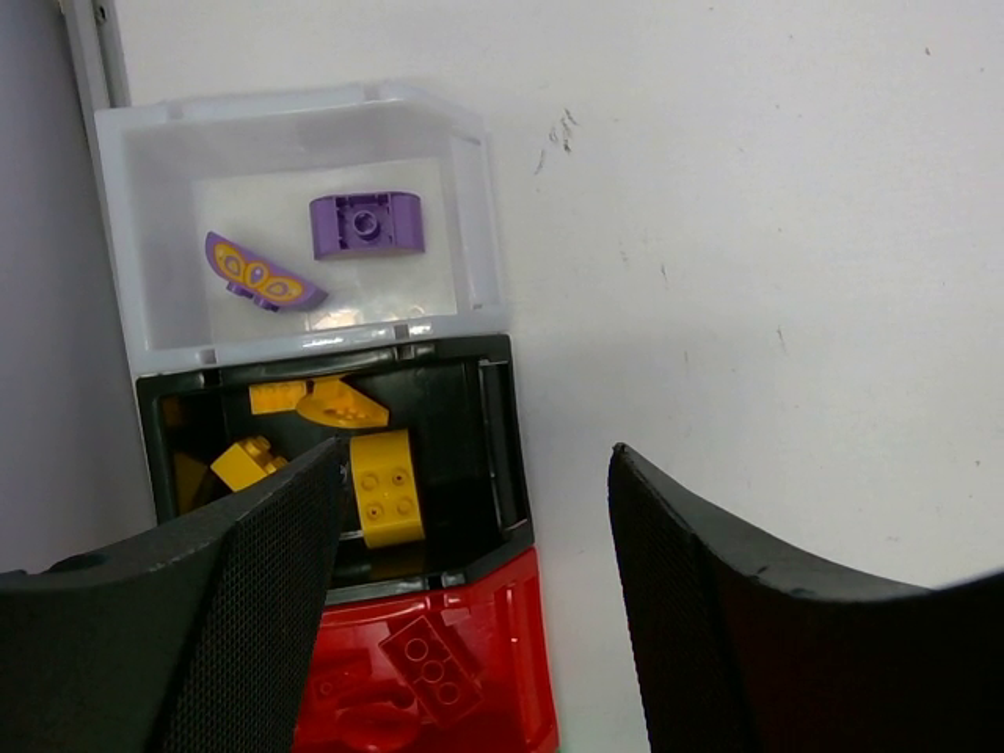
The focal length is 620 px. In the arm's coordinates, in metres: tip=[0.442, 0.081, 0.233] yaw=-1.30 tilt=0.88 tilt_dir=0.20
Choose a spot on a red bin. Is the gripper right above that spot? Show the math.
Red bin: at (531, 658)
Where the gripper would land: (463, 409)
Gap right in the picture ≈ 0.038 m
Gap up in the picture ≈ -0.137 m
Picture right, in the arm's axes = (cos(yaw), sin(yaw)) = (cos(-1.30), sin(-1.30)) = (0.267, -0.964)
Picture up, in the arm's axes = (-sin(yaw), cos(yaw)) = (0.964, 0.267)
Move = gap right · picture right + gap up · picture up = 0.038 · (0.267, -0.964) + (-0.137) · (0.964, 0.267) = (-0.122, -0.073) m
Goal = tip + move = (0.442, 0.081) + (-0.122, -0.073) = (0.320, 0.008) m
Distance to move = √((-0.122)² + (-0.073)²) = 0.142 m
Lined up (within 0.02 m)? 0.142 ≥ 0.02, so no
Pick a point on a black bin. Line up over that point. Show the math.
Black bin: at (498, 441)
Where the gripper would land: (463, 409)
Gap right in the picture ≈ 0.019 m
Gap up in the picture ≈ -0.016 m
Picture right, in the arm's axes = (cos(yaw), sin(yaw)) = (cos(-1.30), sin(-1.30)) = (0.267, -0.964)
Picture up, in the arm's axes = (-sin(yaw), cos(yaw)) = (0.964, 0.267)
Move = gap right · picture right + gap up · picture up = 0.019 · (0.267, -0.964) + (-0.016) · (0.964, 0.267) = (-0.010, -0.023) m
Goal = tip + move = (0.442, 0.081) + (-0.010, -0.023) = (0.432, 0.058) m
Distance to move = √((-0.010)² + (-0.023)²) = 0.025 m
Lined up already (within 0.02 m)? 0.025 ≥ 0.02, so no
